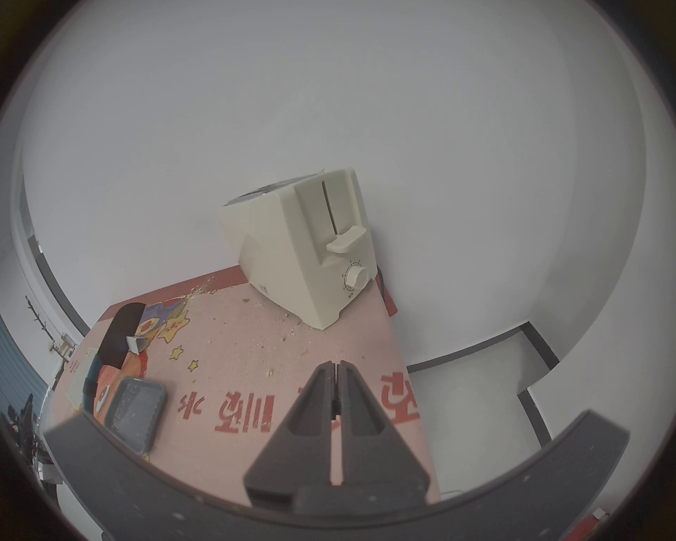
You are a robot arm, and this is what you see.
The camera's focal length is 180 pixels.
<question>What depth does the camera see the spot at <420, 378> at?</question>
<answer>Roughly 77.1 cm from the viewpoint.</answer>
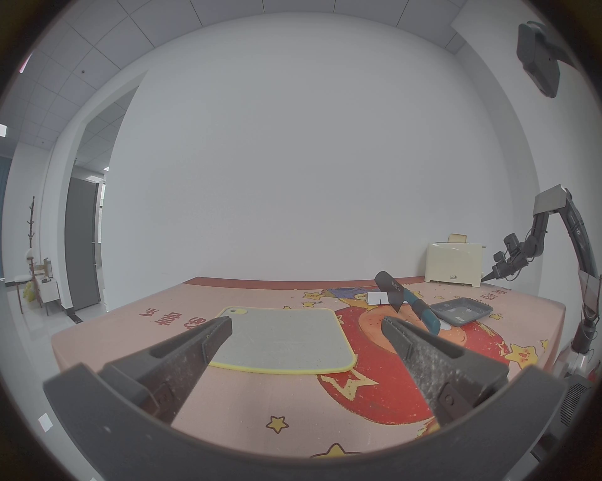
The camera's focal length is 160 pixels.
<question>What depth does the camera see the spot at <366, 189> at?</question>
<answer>Roughly 62.6 cm from the viewpoint.</answer>
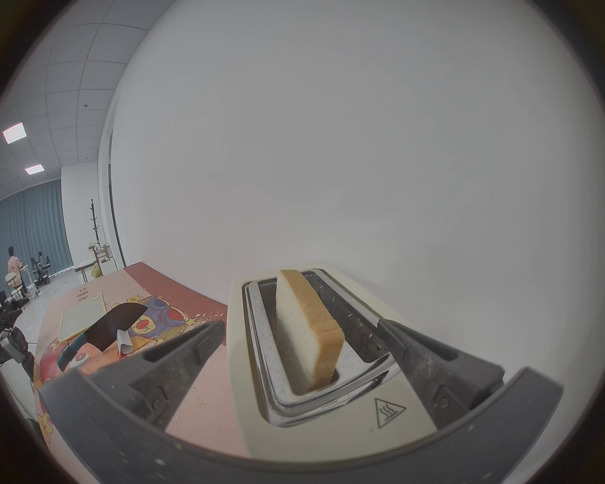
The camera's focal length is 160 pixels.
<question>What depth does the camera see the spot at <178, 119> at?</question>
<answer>Roughly 30.5 cm from the viewpoint.</answer>
